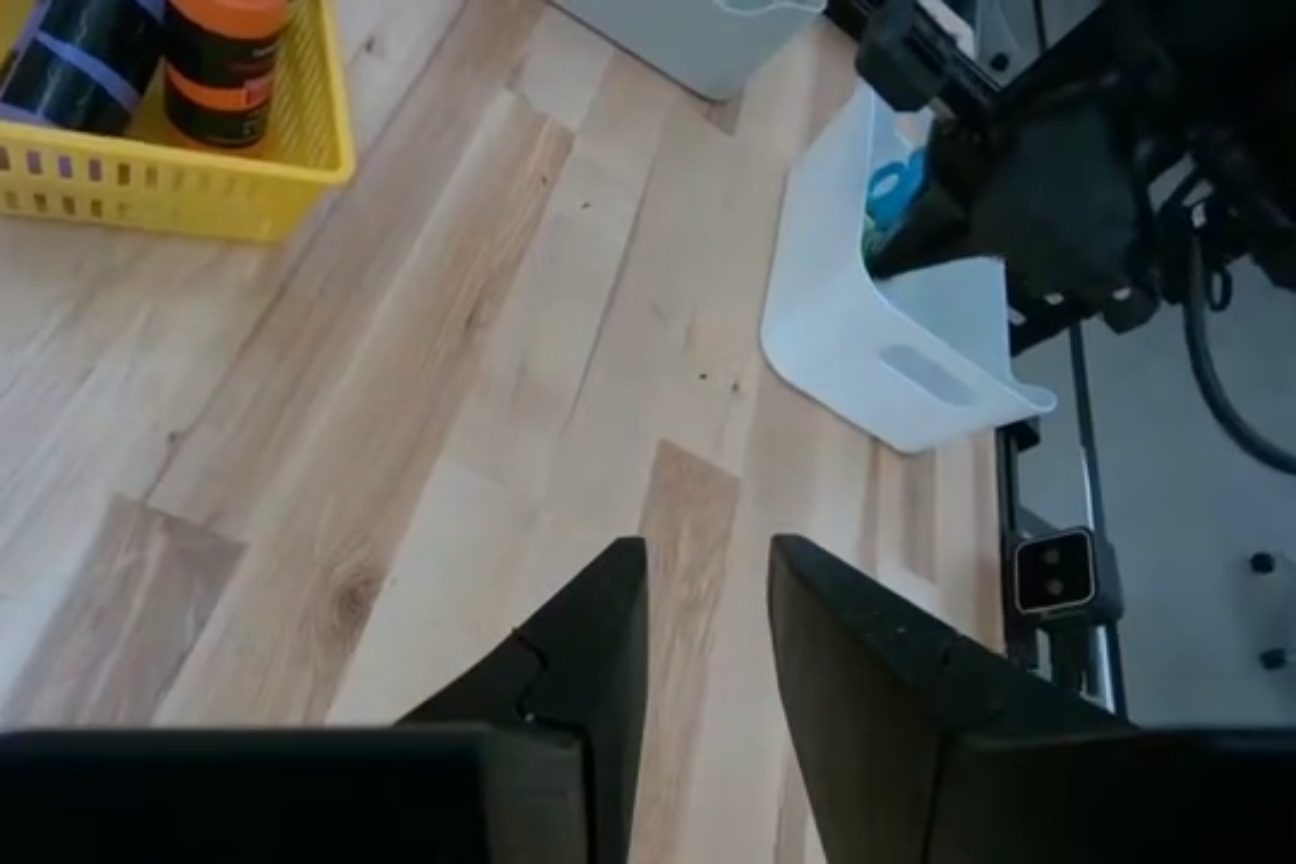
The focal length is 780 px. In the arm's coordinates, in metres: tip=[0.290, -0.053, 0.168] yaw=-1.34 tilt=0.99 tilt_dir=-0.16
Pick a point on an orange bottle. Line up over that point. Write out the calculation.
Orange bottle: at (219, 75)
Going straight down, the gripper lands at: (395, 753)
Gap right in the picture: about -0.104 m
Gap up in the picture: about 0.190 m
Picture right, in the arm's axes = (cos(yaw), sin(yaw)) = (cos(-1.34), sin(-1.34)) = (0.229, -0.973)
Picture up, in the arm's axes = (-sin(yaw), cos(yaw)) = (0.973, 0.229)
Move = gap right * picture right + gap up * picture up = -0.104 * (0.229, -0.973) + 0.190 * (0.973, 0.229) = (0.161, 0.145) m
New position = tip + move = (0.290, -0.053) + (0.161, 0.145) = (0.451, 0.092) m
Distance to move = sqrt(0.161^2 + 0.145^2) = 0.217 m
Already lined up (within 0.02 m)? 0.217 >= 0.02, so no
